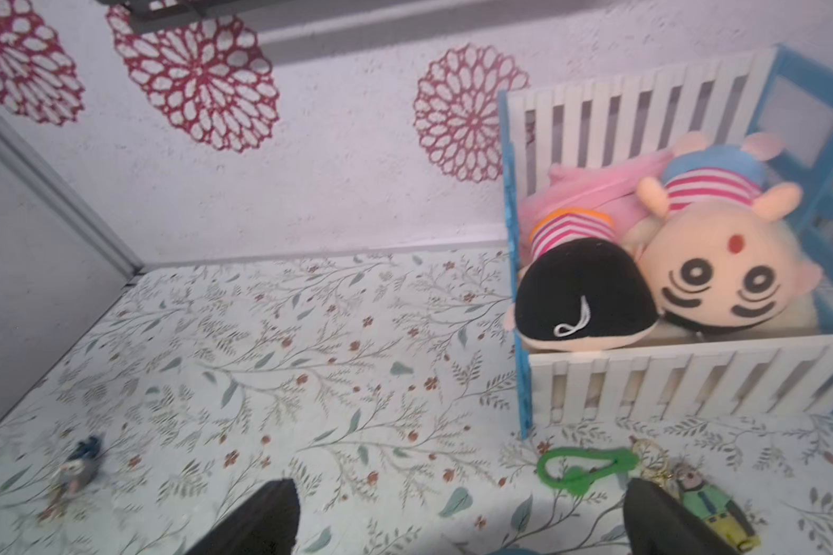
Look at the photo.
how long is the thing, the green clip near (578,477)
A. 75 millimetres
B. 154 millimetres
A.
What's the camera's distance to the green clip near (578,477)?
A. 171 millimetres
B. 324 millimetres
B.
